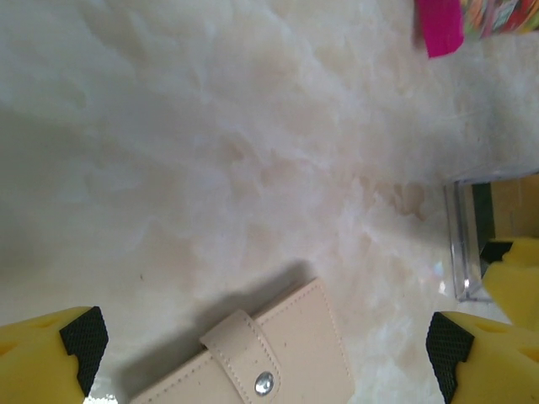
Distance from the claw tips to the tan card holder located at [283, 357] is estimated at 70 mm.
